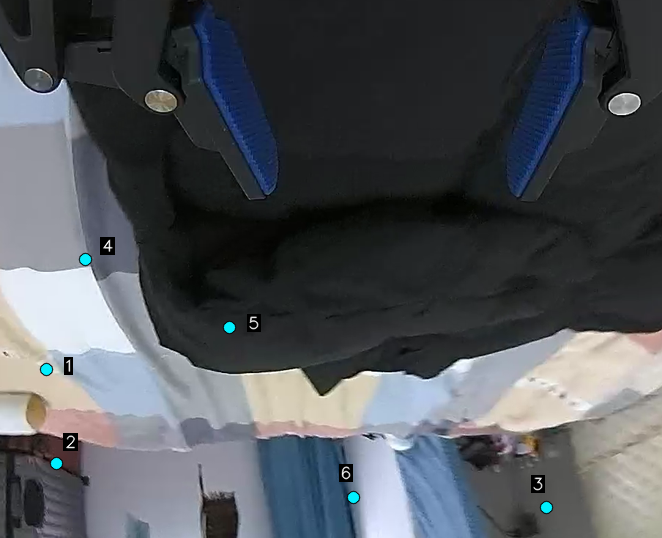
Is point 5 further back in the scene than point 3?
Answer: no
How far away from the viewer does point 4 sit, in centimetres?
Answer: 40.5
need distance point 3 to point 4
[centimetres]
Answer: 151.5
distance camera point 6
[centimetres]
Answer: 193.1
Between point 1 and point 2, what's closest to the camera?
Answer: point 1
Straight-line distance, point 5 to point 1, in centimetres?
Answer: 43.6
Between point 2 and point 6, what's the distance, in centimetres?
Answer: 140.2
